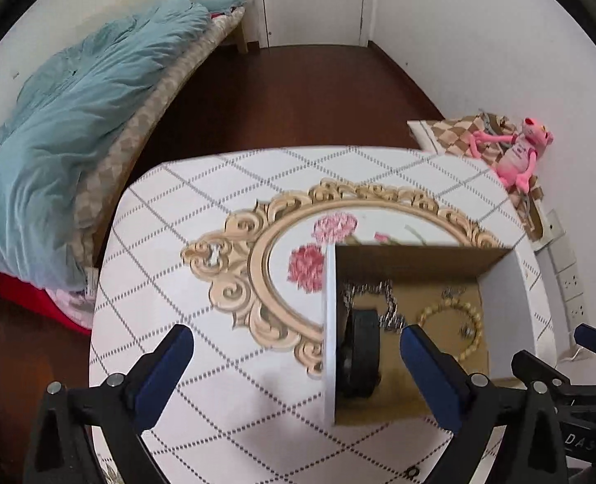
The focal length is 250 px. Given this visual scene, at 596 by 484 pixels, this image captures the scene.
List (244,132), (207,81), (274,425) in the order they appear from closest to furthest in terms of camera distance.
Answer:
(274,425), (244,132), (207,81)

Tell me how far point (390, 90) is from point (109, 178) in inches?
59.18

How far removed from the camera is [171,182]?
1.013 ft

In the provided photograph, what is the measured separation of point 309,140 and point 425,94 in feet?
2.58

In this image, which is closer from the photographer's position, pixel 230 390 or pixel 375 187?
pixel 230 390

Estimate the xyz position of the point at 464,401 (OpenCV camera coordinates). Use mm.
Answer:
(52, 48, 54)

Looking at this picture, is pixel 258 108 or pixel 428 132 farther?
pixel 258 108

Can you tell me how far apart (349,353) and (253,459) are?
13.1 centimetres

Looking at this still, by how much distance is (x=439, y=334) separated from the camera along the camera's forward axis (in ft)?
0.67

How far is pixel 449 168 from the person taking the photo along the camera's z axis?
310 mm

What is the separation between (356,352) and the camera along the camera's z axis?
0.15 m

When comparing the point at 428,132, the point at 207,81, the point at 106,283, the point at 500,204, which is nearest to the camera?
the point at 106,283

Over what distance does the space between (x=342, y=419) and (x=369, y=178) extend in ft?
0.86

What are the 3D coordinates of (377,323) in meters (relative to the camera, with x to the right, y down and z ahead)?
(0.054, 0.056, 0.161)

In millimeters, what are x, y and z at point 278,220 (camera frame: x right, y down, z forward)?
(-21, -24, 272)

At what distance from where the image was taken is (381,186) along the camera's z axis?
0.958 feet

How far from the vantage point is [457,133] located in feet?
2.18

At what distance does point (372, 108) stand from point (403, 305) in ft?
4.00

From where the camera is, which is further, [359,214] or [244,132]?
[244,132]

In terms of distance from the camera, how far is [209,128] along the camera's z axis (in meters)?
1.08

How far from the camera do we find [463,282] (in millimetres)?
225

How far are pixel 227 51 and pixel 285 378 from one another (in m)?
2.39

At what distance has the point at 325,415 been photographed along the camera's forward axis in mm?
121
